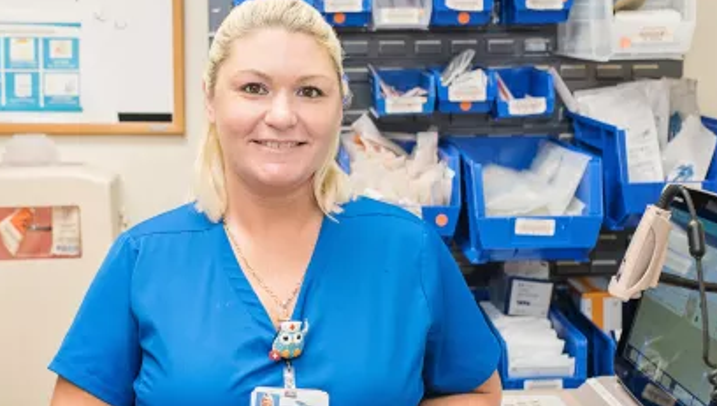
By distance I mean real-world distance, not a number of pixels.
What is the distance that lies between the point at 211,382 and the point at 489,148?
132 centimetres

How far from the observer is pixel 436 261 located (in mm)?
1601

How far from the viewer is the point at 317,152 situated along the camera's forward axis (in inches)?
59.8

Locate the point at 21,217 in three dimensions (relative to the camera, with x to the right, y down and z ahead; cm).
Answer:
(-82, 3, 245)

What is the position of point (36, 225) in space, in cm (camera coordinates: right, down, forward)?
(-79, 6, 246)

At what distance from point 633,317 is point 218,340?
69 centimetres

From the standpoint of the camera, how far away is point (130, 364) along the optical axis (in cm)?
150

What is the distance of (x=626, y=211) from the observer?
2276 millimetres

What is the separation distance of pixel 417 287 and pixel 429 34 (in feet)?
3.74

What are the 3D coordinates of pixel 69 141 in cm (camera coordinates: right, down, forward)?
(-75, -16, 261)

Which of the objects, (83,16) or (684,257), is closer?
(684,257)

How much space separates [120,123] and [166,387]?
131 centimetres

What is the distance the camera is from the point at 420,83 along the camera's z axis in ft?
8.23

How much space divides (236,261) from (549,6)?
113 cm

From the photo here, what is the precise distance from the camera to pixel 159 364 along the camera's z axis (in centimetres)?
146

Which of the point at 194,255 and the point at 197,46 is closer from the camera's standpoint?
the point at 194,255

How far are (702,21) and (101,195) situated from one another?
1.57 m

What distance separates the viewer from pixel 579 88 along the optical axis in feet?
8.62

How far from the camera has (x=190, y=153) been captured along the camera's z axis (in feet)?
8.67

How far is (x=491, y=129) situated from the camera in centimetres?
264

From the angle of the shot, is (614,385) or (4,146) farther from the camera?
(4,146)
